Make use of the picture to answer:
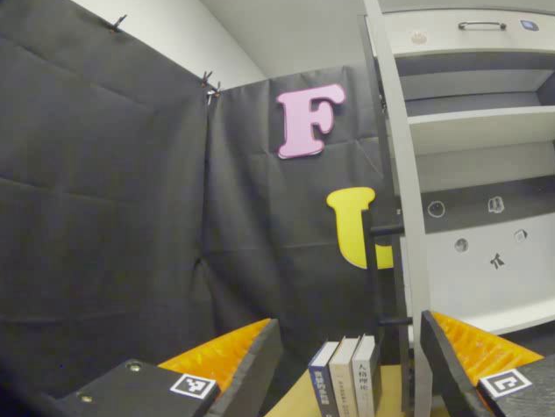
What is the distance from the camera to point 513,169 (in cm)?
55.9

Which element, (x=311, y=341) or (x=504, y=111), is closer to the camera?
(x=504, y=111)

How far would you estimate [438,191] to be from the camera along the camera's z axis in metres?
0.670

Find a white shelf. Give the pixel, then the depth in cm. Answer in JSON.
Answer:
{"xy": [499, 125], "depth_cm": 39.8}

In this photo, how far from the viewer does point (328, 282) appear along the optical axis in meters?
0.983

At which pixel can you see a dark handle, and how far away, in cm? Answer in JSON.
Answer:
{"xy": [481, 25], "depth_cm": 34.8}

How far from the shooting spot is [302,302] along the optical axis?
101.1cm

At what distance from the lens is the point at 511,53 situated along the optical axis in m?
0.330

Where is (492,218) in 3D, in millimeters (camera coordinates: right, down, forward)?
(578, 45, 601)

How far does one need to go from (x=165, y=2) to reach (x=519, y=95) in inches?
76.20

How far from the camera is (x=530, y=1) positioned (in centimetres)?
82.6

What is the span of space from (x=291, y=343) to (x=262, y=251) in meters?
0.442

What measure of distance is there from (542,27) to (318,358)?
1012 millimetres

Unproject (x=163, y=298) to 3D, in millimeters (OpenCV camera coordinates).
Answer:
(-401, 344, 854)

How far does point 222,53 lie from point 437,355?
7.900 feet

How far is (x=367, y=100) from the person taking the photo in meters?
0.984

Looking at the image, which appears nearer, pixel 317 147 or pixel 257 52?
pixel 317 147

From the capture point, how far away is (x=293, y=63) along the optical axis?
2.577 m

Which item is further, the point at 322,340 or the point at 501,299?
the point at 322,340
